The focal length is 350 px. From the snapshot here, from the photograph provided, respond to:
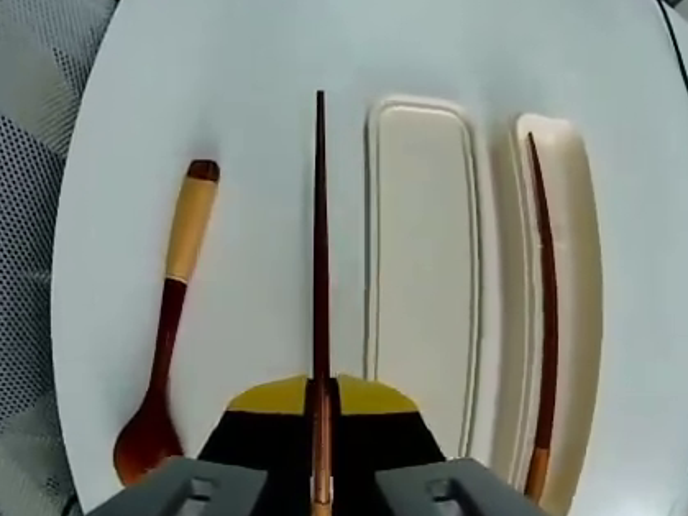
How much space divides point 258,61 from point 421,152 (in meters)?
0.097

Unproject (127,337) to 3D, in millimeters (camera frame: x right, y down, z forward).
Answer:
(-102, 41, 140)

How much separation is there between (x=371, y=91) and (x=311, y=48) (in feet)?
0.137

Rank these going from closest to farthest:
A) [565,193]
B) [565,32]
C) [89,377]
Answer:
[89,377] < [565,193] < [565,32]

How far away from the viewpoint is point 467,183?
0.536 ft

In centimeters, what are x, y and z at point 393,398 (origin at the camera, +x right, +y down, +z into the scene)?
(1.5, 4.2, 9.8)

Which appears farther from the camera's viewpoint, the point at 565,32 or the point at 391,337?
the point at 565,32

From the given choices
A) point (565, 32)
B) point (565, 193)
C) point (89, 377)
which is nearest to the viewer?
point (89, 377)

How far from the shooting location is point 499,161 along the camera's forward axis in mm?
166

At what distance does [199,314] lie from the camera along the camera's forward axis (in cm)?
14.5

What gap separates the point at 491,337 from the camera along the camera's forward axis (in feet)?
0.519

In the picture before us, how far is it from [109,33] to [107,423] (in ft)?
0.765

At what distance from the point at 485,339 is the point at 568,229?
7.6 cm

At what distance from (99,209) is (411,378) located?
17.3 centimetres

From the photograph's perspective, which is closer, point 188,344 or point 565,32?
point 188,344

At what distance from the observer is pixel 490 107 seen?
0.559ft

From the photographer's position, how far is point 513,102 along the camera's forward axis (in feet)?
0.568

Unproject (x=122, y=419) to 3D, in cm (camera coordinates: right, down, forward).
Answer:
(-10.8, 8.5, 13.5)

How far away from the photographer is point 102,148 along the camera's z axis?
14.5 centimetres

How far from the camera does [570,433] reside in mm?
144

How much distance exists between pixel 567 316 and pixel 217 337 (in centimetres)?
17.6

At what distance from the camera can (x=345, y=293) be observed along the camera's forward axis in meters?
0.153
